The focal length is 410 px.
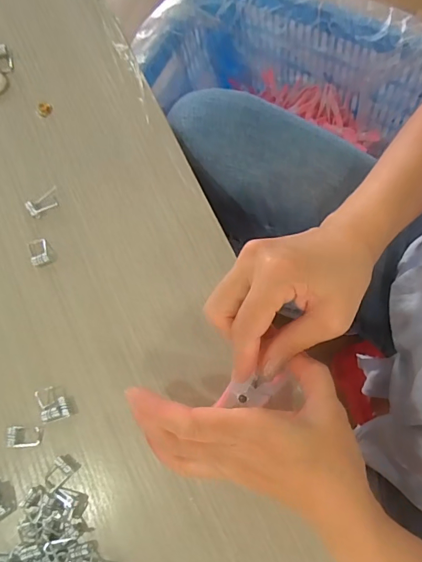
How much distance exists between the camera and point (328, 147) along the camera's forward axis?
37.9 cm

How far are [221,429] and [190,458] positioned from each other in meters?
0.038

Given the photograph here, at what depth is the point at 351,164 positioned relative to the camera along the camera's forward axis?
0.380 metres

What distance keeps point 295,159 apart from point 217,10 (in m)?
0.709

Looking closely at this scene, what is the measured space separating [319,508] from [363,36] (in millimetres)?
871

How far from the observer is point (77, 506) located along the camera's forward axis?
10.97 inches

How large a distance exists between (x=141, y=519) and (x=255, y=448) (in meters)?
0.115

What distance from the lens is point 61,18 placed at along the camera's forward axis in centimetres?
43.0

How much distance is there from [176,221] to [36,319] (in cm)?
13.4

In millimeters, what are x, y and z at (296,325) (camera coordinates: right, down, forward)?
(53, 28, 243)

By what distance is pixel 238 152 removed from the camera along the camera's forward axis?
1.191ft

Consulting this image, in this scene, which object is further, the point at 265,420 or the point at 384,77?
the point at 384,77

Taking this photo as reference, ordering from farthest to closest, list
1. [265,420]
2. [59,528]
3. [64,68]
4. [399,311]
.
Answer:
[64,68], [399,311], [59,528], [265,420]

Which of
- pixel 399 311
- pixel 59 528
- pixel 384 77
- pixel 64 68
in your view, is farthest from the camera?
pixel 384 77

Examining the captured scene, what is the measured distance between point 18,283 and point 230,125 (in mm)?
215

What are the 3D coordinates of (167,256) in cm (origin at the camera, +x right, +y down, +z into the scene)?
(-3.2, -1.7, 33.7)

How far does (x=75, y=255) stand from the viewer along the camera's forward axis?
34.8cm

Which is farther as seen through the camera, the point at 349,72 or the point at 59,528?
the point at 349,72

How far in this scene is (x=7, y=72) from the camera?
0.420m

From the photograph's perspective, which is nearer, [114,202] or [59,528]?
[59,528]

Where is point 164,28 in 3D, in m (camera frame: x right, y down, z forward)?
(-0.079, -0.464, 0.869)

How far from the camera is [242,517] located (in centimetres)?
25.8

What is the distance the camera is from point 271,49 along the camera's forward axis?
0.952 metres
